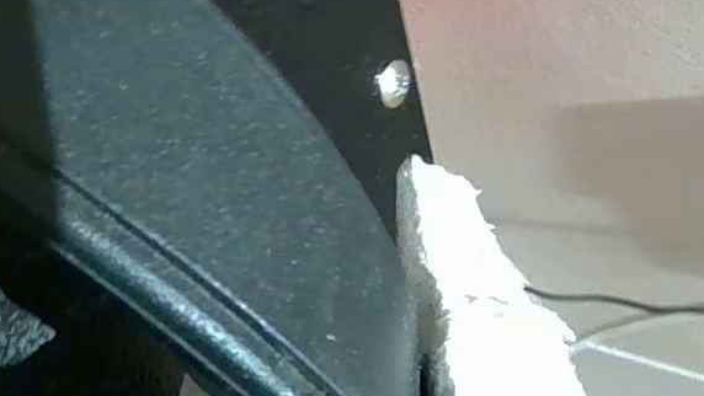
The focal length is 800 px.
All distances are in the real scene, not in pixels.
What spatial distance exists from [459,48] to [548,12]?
0.196ft

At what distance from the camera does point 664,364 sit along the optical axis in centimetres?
66.7

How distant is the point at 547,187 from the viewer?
1.600ft

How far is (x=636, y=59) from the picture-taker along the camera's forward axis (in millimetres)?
354

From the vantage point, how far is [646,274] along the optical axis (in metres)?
0.53

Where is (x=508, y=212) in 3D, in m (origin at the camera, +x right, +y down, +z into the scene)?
(0.105, 0.010, 0.543)

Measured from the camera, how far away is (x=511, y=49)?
1.275 feet

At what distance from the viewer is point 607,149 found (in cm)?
42.4

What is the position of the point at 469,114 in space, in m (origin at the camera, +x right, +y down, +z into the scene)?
(0.066, -0.047, 0.458)

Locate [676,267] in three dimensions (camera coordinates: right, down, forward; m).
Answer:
(0.198, 0.043, 0.499)

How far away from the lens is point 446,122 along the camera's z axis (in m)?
0.47

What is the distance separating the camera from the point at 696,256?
0.48 m

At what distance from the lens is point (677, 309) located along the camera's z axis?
55.2 centimetres
